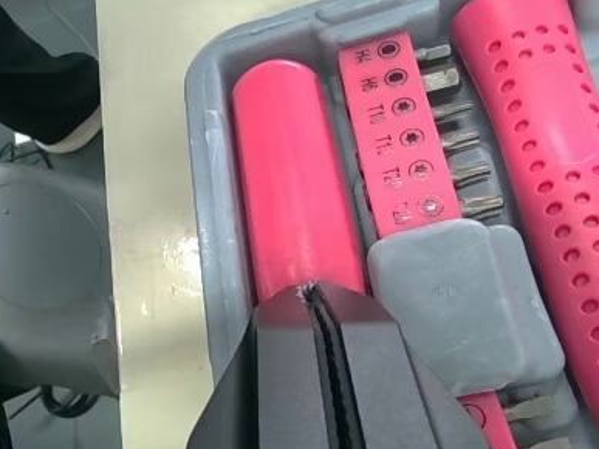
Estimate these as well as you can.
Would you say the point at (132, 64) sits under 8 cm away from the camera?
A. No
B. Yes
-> A.
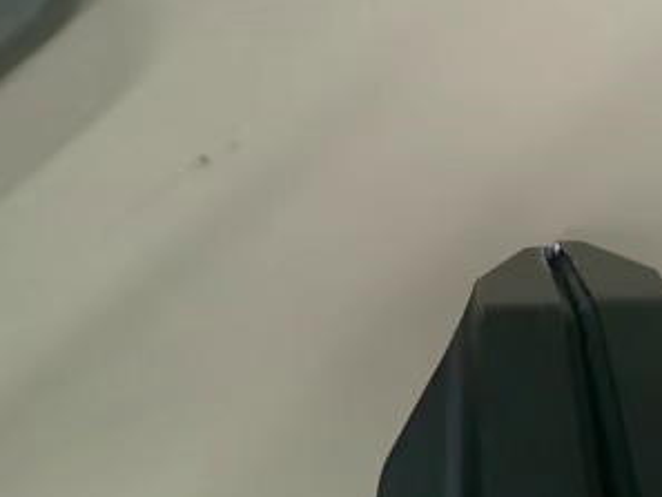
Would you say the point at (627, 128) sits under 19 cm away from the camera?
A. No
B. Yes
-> B.
